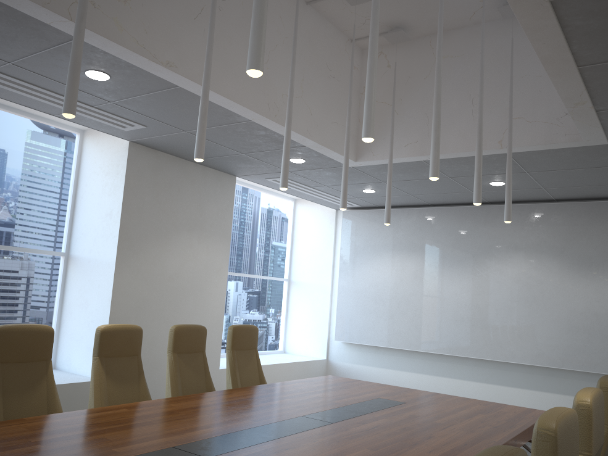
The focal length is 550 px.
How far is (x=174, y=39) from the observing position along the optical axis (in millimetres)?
4505

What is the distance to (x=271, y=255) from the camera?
424 inches

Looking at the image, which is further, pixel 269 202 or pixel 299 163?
pixel 269 202

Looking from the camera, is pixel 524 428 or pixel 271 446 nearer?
pixel 271 446

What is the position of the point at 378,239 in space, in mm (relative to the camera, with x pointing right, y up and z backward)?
(1361, -214, -9991)

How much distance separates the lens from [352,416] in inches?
158

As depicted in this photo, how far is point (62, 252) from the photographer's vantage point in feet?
23.3

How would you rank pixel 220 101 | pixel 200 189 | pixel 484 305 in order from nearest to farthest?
pixel 220 101 → pixel 200 189 → pixel 484 305

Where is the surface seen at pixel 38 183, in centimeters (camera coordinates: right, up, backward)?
(-334, 56, -687)

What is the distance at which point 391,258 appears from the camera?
32.1 feet

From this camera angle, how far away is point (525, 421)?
431cm

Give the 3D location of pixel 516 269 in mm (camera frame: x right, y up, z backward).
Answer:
(3312, -645, -8562)

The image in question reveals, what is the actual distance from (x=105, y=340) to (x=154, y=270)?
9.00 ft

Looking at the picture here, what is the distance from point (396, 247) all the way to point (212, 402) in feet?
20.2

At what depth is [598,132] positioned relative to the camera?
523cm

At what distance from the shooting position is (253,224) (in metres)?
10.3

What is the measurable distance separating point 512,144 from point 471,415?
9.05 ft

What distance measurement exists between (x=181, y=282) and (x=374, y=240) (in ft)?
13.0

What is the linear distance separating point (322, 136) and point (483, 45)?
2094 millimetres

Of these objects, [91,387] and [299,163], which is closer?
[91,387]

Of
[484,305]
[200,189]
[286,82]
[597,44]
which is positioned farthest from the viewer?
[484,305]

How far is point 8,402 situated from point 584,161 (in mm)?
6122

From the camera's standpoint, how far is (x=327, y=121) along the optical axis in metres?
6.44
